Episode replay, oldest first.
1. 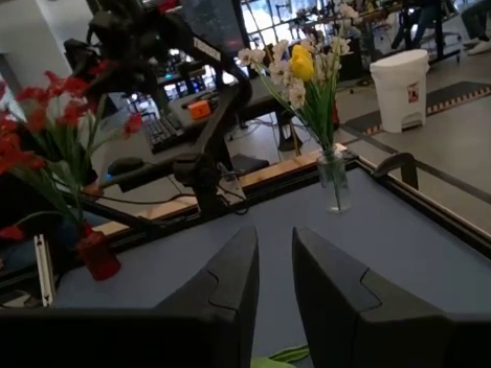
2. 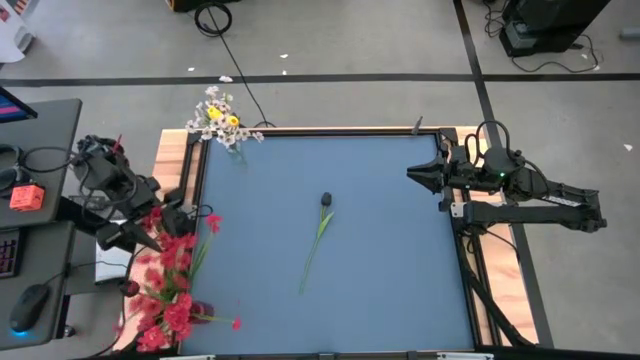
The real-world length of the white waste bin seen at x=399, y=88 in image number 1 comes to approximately 0.65 metres.
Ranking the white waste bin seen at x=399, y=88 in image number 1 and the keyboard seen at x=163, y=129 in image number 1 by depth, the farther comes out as the white waste bin.
